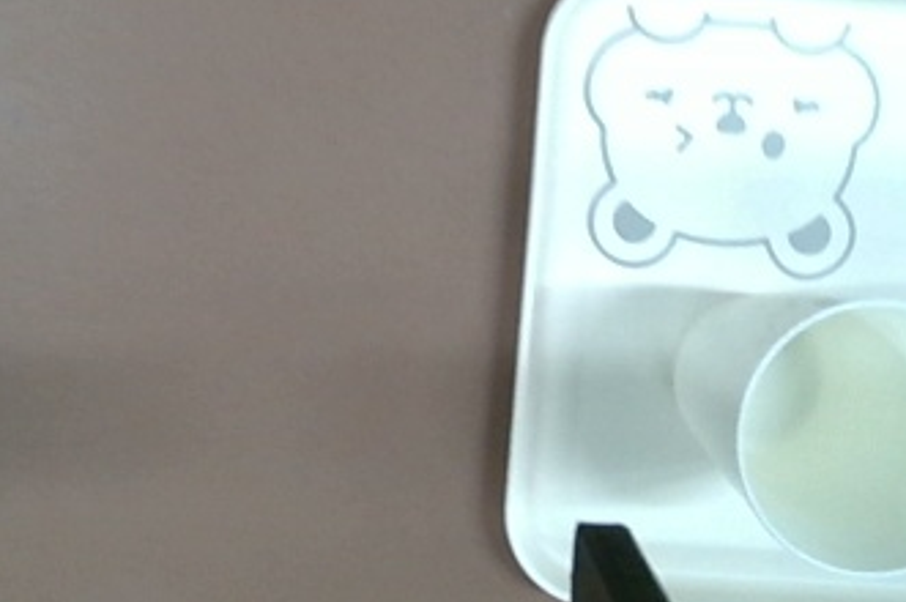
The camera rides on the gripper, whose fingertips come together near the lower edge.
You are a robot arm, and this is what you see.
> The cup @ (855, 420), relative to the gripper: left side or right side? Tell me briefly.
The cup @ (855, 420)? right.
